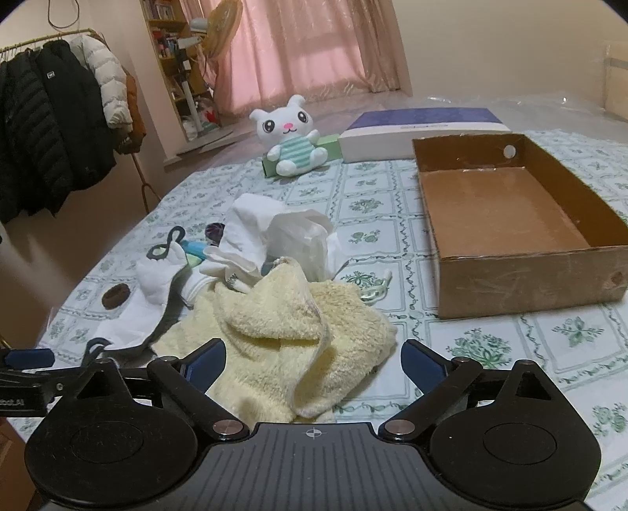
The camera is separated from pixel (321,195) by 489 mm.
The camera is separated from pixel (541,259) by 172 mm.
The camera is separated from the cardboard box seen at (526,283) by 189 mm.
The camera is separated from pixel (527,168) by 388 mm.
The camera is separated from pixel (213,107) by 1938 mm.
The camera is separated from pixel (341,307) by 201 mm.
